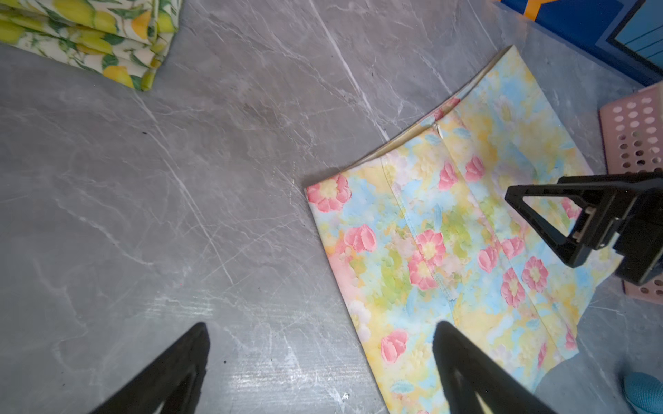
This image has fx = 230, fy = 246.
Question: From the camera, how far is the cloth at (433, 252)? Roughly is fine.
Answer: 28 cm

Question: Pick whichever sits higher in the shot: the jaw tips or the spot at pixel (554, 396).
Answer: the jaw tips

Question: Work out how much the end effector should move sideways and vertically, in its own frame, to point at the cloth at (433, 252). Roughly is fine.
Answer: right: 13 cm, down: 9 cm

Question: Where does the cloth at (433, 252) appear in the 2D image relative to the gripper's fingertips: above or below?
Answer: above

